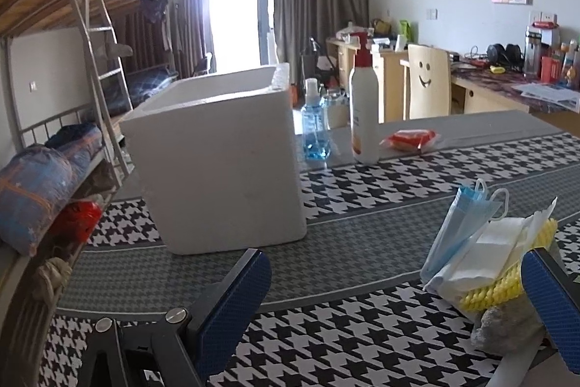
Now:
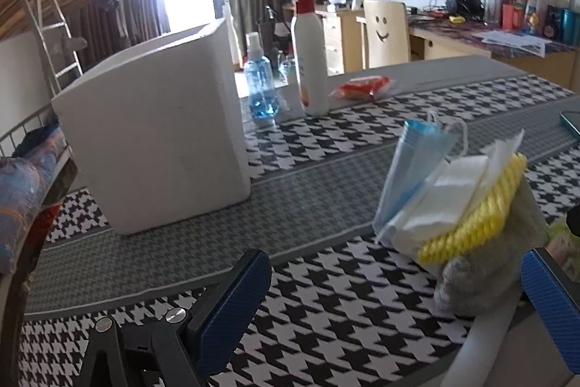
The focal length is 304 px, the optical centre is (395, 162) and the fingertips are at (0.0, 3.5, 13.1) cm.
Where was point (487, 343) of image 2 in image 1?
[511, 378]
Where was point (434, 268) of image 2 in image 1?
[473, 315]
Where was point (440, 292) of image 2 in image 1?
[476, 334]
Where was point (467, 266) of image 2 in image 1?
[501, 314]
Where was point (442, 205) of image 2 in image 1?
[483, 261]
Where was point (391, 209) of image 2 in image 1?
[439, 261]
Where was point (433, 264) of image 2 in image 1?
[473, 311]
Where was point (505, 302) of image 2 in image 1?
[529, 346]
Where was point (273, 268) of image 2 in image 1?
[328, 303]
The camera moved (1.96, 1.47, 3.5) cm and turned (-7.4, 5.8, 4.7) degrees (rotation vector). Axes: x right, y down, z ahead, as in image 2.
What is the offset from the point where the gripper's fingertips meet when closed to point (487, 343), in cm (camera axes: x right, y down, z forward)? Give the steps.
Same point in image 1: (511, 378)
Lens distortion: too large to triangulate
Depth ≈ 14.8 cm
Right of the camera ≈ 5.4 cm
Down from the camera ≈ 10.6 cm
Offset = (right, down, depth) − fingertips = (5.4, 10.6, 14.8) − (0.0, 3.5, 13.1) = (5.4, 7.1, 1.7) cm
Between the fingers? no
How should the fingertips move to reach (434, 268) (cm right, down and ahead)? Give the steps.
Same point in image 1: (473, 315)
Lens distortion: too large to triangulate
Depth ≈ 18.4 cm
Right of the camera ≈ 2.5 cm
Down from the camera ≈ 6.8 cm
Offset = (right, down, depth) − fingertips = (2.5, 6.8, 18.4) − (0.0, 3.5, 13.1) = (2.5, 3.3, 5.3) cm
Between the fingers? no
